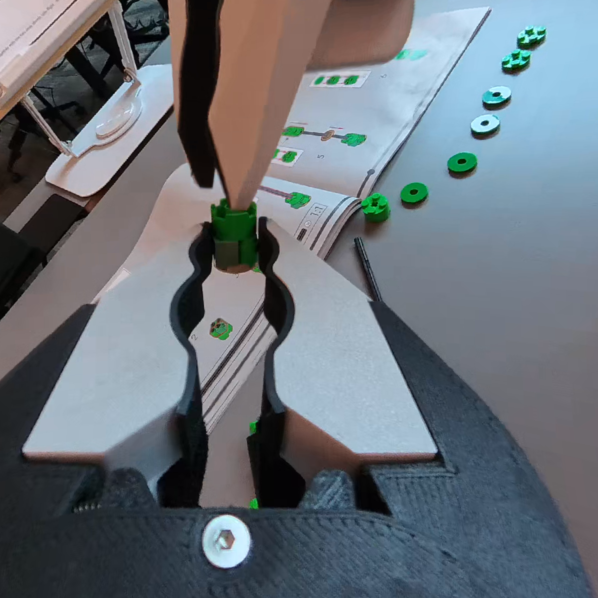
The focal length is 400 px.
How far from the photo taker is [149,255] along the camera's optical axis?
0.331 m

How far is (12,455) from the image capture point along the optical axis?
0.197ft

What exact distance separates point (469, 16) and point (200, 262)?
335mm

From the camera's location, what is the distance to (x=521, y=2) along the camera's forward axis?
30.7 cm

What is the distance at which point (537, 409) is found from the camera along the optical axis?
0.191m

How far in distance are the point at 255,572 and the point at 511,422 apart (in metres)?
0.169

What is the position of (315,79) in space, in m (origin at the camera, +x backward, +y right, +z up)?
(-0.362, 0.012, 0.207)

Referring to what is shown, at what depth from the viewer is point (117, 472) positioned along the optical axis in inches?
2.37

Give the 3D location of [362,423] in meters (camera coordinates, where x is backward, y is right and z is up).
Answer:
(-0.073, 0.009, -0.020)

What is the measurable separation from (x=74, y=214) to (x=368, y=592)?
18.61 inches

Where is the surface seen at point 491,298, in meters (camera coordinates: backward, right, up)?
(-0.218, 0.091, 0.003)

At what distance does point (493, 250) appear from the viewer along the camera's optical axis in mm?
228

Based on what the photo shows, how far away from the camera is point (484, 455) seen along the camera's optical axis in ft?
0.235

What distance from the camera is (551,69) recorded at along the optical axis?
26.9 centimetres

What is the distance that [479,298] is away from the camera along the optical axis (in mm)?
220
